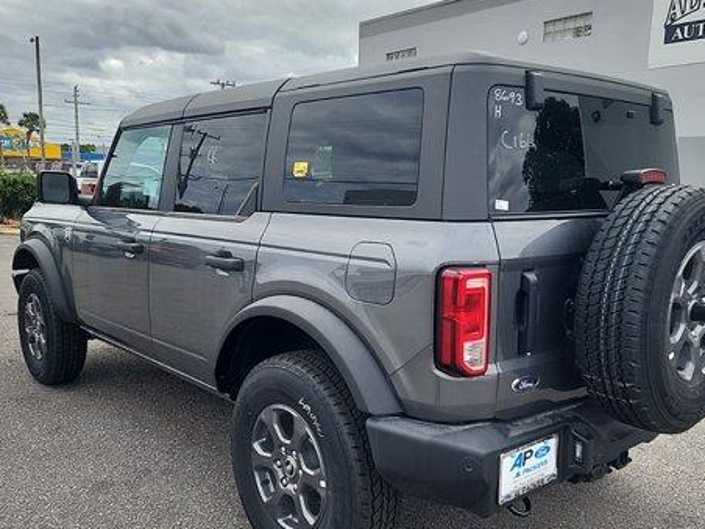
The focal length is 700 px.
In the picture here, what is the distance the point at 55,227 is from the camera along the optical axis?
4655 millimetres

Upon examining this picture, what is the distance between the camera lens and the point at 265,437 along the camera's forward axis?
2773mm

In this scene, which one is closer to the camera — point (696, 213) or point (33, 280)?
point (696, 213)

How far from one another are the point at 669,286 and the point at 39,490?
2.90 m

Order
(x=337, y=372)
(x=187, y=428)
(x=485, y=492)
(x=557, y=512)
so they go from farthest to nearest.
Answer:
(x=187, y=428) → (x=557, y=512) → (x=337, y=372) → (x=485, y=492)

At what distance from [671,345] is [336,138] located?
1.41m

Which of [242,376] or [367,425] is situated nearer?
[367,425]

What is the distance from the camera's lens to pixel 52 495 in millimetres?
3261

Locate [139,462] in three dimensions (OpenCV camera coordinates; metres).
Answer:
(-1.13, 1.05, 3.67)

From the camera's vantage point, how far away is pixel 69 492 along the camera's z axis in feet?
10.8

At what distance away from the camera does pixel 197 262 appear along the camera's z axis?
3224mm

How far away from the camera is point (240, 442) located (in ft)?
9.37

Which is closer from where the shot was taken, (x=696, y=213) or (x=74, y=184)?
(x=696, y=213)

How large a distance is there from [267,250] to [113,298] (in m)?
1.56

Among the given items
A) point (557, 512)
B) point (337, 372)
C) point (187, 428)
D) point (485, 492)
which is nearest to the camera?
point (485, 492)

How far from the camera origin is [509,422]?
2336mm

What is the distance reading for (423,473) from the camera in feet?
7.25

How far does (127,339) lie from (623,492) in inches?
109

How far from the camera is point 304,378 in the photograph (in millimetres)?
2532

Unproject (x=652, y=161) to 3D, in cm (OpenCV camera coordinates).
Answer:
(133, -45, 313)

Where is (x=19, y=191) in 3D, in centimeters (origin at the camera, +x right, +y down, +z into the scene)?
(-834, -183, 1754)

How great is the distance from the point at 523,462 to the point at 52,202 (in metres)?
3.51

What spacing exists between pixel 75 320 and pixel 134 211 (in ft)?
3.51
